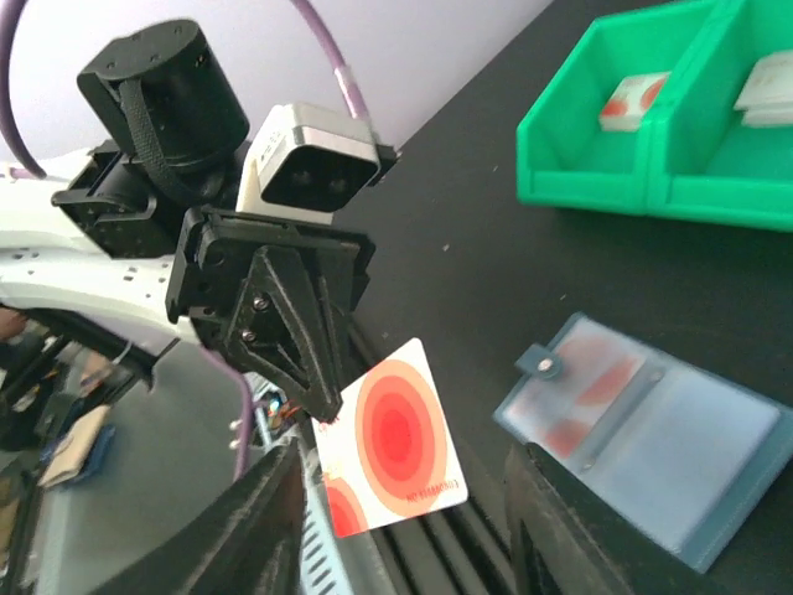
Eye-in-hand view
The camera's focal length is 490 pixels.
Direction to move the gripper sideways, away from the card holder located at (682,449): left.
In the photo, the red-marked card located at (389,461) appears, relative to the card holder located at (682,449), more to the left.
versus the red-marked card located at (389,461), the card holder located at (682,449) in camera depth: farther
